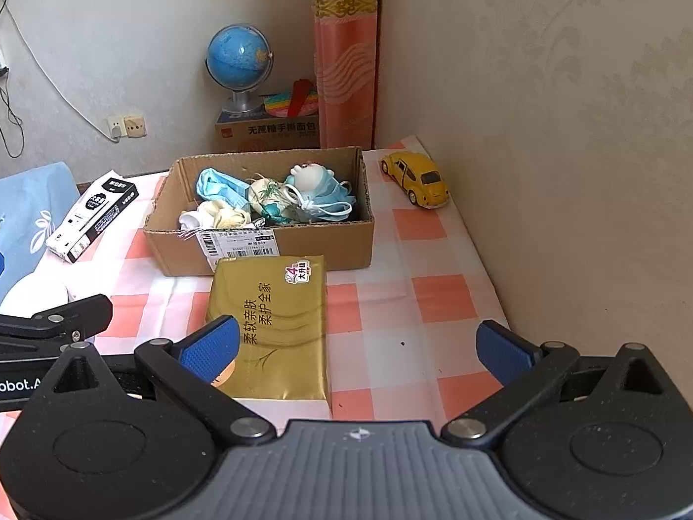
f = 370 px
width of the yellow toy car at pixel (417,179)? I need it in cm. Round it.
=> That'd be about 5 centimetres.
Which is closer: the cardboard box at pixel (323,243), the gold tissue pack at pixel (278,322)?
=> Closer: the gold tissue pack
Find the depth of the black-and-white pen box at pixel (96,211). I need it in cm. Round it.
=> 42 centimetres or so.
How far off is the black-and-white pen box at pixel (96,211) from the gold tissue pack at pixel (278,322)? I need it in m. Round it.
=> My estimate is 0.36 metres.
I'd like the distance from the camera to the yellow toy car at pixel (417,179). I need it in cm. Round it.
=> Close to 45 centimetres.
